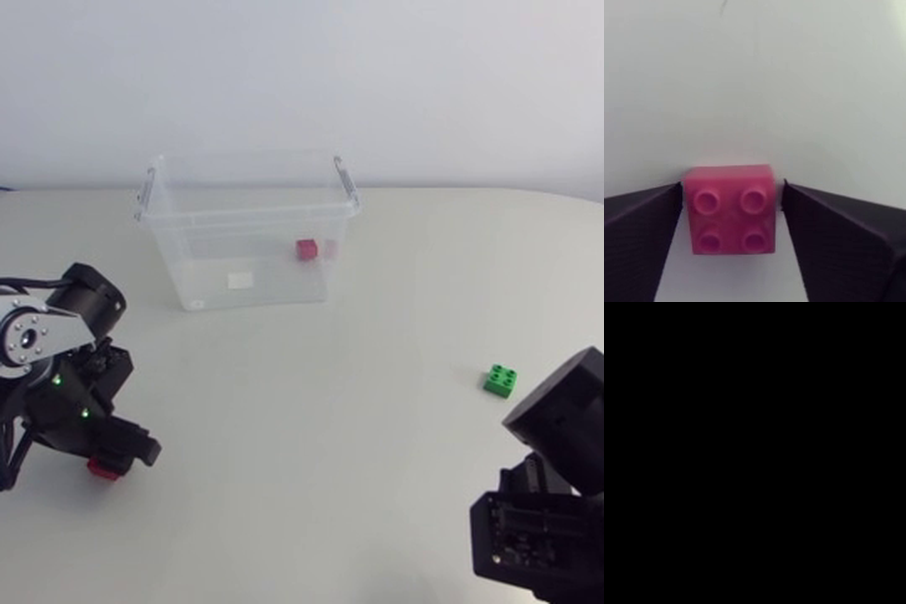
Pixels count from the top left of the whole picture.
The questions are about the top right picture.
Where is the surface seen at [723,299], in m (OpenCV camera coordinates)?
(-0.014, 0.075, 0.128)

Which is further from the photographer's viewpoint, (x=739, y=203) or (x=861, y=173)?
(x=861, y=173)

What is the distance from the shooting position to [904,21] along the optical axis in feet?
0.36

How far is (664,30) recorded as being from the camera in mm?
106

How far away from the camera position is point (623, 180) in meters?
0.12

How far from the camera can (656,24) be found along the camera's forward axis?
0.10 m

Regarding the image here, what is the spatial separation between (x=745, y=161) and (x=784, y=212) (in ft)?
0.09

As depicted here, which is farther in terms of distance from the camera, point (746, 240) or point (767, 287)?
point (767, 287)

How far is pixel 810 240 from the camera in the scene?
83 mm

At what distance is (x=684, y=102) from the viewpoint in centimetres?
11.1

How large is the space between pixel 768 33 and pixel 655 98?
5.5 centimetres

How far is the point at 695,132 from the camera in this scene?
0.373ft

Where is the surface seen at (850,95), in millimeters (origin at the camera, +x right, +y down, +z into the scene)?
(41, -23, 114)

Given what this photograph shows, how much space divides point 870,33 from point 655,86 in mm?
97

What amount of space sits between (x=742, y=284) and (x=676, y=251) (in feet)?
0.12

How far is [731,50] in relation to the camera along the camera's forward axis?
4.28 inches
